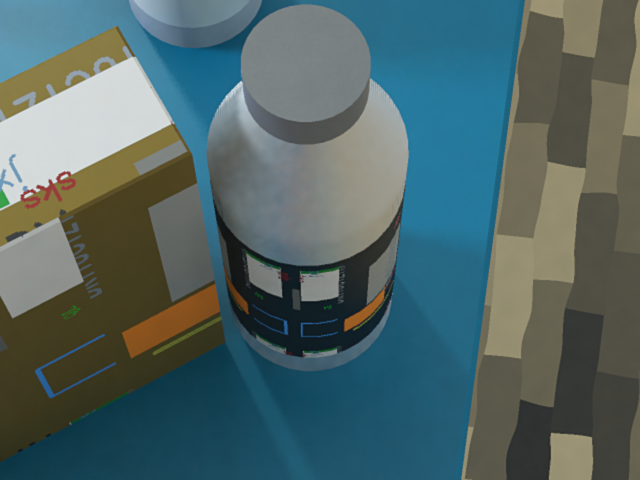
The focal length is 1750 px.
From the camera, how far is point <50, 89>? A rough figure will do.

16 in

Can you see whether point <207, 221> or point <368, 153> is farther from the camera?

point <207, 221>

Let me know the depth of the bottle at <308, 190>. A rough figure will do.

17 in

